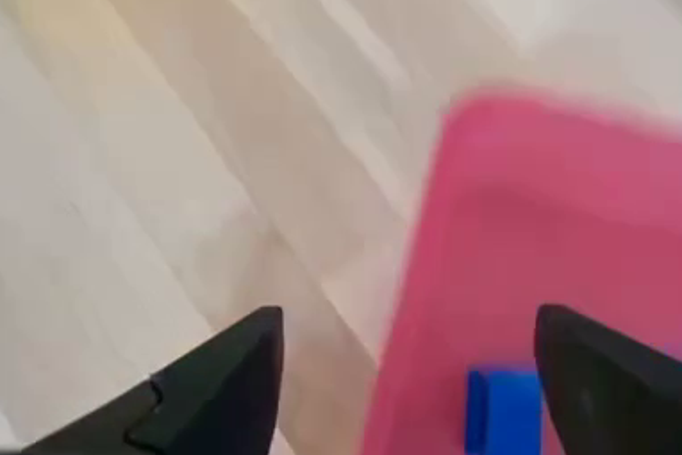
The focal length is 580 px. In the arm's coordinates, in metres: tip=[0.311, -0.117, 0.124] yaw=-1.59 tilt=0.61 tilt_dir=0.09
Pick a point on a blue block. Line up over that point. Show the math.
Blue block: at (504, 421)
Going straight down, the gripper lands at: (412, 356)
Offset right in the picture ≈ 0.027 m
Offset up in the picture ≈ -0.021 m
Picture right, in the arm's axes = (cos(yaw), sin(yaw)) = (cos(-1.59), sin(-1.59)) = (-0.019, -1.000)
Picture up, in the arm's axes = (-sin(yaw), cos(yaw)) = (1.000, -0.019)
Move = offset right * picture right + offset up * picture up = 0.027 * (-0.019, -1.000) + (-0.021) * (1.000, -0.019) = (-0.022, -0.027) m
Target = tip + move = (0.311, -0.117) + (-0.022, -0.027) = (0.289, -0.144) m
Length of the move = sqrt((-0.022)^2 + (-0.027)^2) = 0.035 m
Lined up before moving (within 0.02 m)? 0.035 >= 0.02, so no
